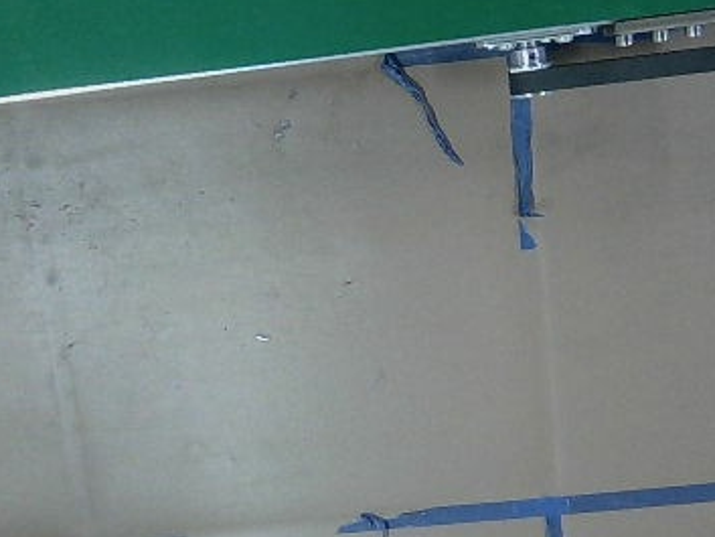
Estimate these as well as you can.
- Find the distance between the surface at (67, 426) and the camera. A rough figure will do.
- ~51 centimeters
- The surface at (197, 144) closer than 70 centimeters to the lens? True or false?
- true
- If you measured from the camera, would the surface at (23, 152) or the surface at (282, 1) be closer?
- the surface at (282, 1)
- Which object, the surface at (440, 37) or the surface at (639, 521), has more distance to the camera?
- the surface at (639, 521)
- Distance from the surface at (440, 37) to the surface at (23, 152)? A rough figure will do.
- ~23 centimeters
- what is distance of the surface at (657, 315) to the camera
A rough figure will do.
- ~47 centimeters
